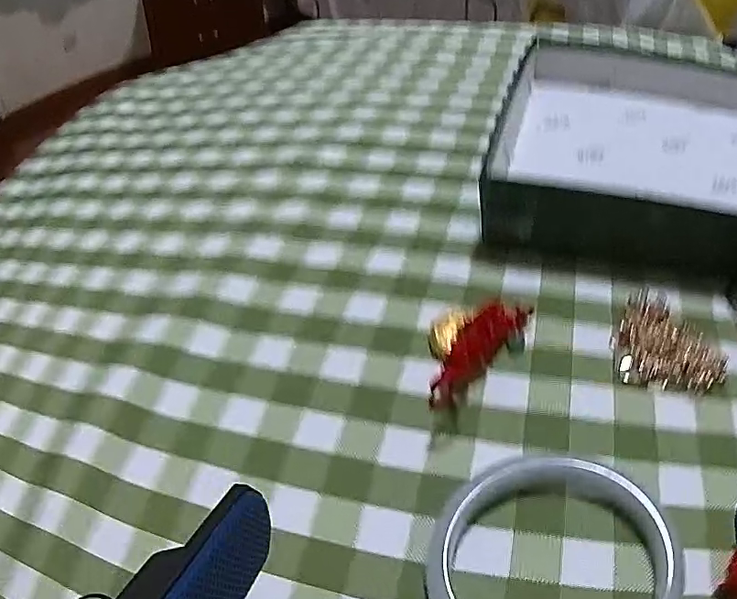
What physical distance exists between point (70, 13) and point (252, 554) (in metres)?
2.592

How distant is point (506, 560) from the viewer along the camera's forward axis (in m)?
0.140

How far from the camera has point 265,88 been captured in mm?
425

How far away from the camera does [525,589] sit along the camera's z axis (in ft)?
0.437

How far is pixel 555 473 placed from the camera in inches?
6.20

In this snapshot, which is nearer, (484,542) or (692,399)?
(484,542)

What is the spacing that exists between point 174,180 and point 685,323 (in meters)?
0.290

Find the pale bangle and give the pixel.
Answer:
[555, 576]

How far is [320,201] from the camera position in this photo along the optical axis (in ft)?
0.935

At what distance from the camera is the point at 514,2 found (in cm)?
77.0

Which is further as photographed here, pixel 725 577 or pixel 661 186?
pixel 661 186

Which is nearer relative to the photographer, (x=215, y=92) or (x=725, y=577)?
(x=725, y=577)

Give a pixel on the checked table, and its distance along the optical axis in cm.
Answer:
[138,292], 25.1 cm

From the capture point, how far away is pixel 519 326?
0.654 feet

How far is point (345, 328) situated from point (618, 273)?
0.115 metres

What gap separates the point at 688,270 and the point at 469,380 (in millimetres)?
112

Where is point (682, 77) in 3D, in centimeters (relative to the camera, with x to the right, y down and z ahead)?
(21.4, -16.4, 33.5)

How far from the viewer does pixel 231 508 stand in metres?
0.104

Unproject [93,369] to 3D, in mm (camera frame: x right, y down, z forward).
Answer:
(-118, 27, 217)
